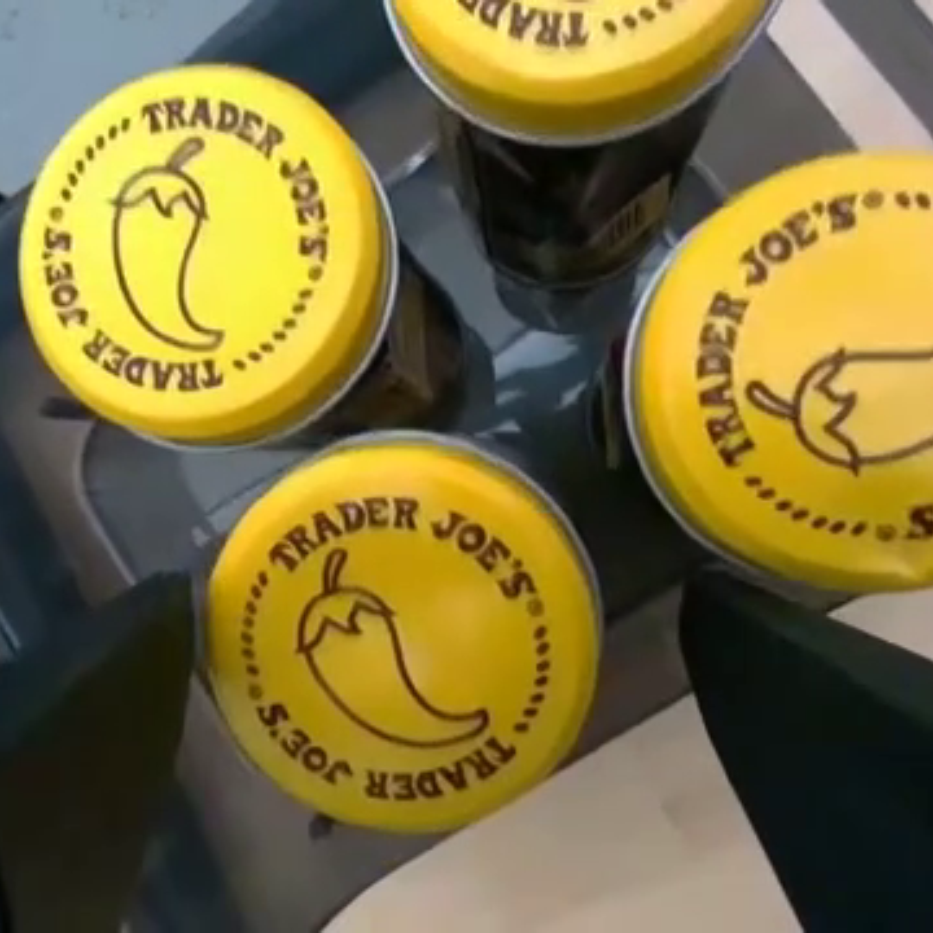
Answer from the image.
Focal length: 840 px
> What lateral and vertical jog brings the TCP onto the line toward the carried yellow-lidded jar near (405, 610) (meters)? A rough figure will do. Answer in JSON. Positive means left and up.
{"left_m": 0.00, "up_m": 0.01}
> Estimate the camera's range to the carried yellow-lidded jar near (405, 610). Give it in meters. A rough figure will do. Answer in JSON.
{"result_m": 0.09}
